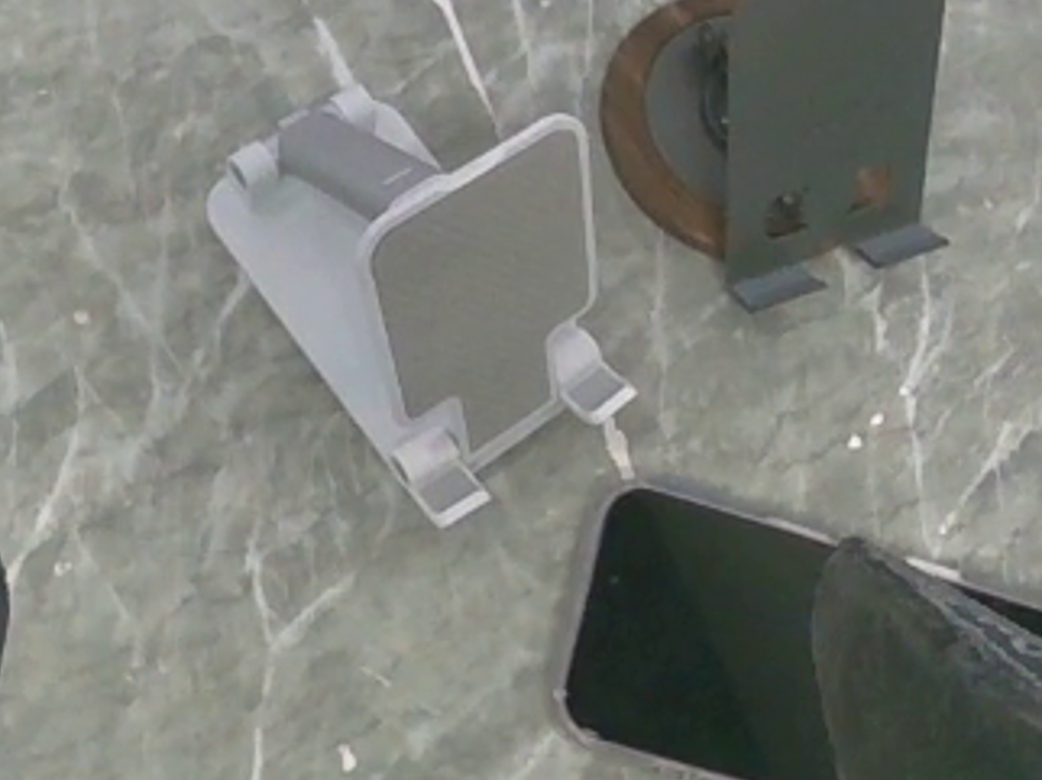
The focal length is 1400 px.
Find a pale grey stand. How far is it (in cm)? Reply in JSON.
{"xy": [419, 267], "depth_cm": 31.9}
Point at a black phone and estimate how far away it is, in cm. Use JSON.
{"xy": [687, 668], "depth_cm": 37.4}
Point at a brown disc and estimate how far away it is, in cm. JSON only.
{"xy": [687, 215], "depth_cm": 42.2}
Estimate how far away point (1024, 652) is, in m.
0.11
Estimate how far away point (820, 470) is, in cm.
40.9
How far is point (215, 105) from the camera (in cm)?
41.6
